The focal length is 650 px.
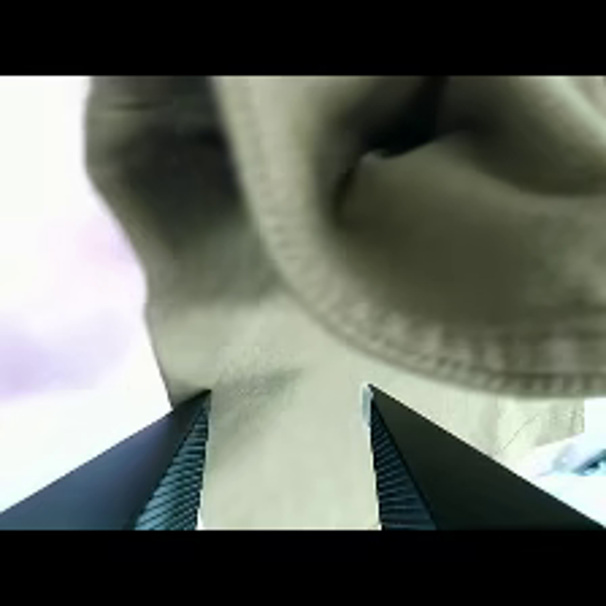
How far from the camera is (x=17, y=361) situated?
0.483 feet

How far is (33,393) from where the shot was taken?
0.15 meters

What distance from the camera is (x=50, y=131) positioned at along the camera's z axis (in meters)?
0.12

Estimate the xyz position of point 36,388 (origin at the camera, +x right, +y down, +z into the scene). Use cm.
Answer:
(-5.8, 1.8, 15.3)

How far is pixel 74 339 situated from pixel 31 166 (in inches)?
1.69

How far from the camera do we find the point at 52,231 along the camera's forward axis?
134mm

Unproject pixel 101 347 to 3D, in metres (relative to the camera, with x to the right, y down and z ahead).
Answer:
(-0.043, 0.008, 0.154)

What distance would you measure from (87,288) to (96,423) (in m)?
0.04

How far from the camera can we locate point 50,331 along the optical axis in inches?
5.77

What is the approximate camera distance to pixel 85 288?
14.4 centimetres

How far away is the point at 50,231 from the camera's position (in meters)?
0.13

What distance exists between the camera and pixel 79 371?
6.14 inches

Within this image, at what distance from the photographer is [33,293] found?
140mm

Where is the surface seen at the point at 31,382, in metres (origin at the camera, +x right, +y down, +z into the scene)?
(-0.059, 0.016, 0.152)

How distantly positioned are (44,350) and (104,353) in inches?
0.54
